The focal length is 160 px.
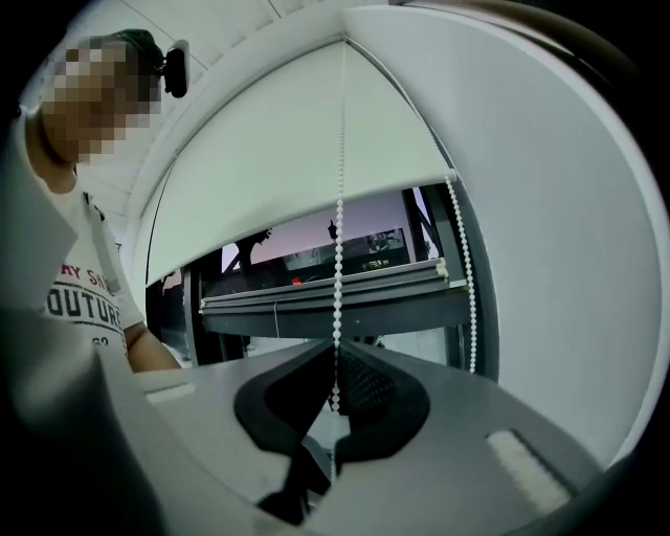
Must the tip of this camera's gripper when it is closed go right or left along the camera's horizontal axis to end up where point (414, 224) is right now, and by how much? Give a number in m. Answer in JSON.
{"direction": "right", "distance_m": 0.166}

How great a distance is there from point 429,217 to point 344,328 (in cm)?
29.2

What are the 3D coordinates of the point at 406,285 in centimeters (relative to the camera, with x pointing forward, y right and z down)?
(28.3, 12.8, 3.9)

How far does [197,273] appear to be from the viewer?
1.660 feet

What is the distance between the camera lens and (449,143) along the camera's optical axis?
9.08 inches

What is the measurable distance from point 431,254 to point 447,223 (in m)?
0.069

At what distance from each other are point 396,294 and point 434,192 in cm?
22.4

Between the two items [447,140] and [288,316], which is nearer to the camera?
[447,140]

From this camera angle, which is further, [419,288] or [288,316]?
[288,316]

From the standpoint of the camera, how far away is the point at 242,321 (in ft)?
1.389

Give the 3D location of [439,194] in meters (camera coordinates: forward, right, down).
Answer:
(0.276, 0.205, -0.144)

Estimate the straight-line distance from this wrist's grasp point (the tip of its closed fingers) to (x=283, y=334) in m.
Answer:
0.323

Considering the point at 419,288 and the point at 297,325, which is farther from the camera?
the point at 297,325

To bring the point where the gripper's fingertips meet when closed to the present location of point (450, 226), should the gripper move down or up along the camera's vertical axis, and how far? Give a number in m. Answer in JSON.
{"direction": "up", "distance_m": 0.126}

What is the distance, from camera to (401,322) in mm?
287

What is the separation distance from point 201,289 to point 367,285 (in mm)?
624

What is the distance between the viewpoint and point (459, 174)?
0.782ft

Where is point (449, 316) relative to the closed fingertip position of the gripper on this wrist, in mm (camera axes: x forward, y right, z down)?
(152, 218, 46)

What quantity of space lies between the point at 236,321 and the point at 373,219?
498 millimetres

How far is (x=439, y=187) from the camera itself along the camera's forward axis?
10.89 inches

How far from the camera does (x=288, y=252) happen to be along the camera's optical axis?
1.384ft

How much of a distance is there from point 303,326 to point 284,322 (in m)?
0.055

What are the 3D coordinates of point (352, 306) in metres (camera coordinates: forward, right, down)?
(0.323, 0.029, 0.086)

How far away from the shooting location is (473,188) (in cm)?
20.9

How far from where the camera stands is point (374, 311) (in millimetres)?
307
